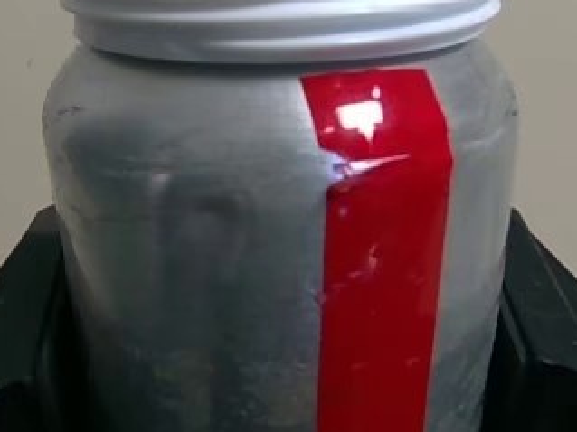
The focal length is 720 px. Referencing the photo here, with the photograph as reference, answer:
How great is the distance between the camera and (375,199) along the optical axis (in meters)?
0.070

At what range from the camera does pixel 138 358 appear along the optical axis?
0.081 m

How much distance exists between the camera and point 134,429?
3.39 inches

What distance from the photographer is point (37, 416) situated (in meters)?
0.081

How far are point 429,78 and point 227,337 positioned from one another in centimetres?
3.4

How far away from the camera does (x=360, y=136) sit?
0.069m

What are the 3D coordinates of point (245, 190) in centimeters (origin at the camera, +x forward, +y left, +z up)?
(6.9, 0.4, 0.2)

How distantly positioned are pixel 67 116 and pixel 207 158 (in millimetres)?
19

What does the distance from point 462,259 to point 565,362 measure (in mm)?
17

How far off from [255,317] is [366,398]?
0.053 ft

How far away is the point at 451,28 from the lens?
74mm

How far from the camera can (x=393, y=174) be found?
70 mm

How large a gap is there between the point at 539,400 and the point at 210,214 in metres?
0.045

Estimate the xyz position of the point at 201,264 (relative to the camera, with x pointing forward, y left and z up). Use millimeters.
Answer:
(72, 9, -5)

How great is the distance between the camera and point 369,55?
71 millimetres

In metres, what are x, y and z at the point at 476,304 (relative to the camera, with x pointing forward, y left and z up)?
(0.084, -0.021, -0.010)

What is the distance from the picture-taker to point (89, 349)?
0.087 metres
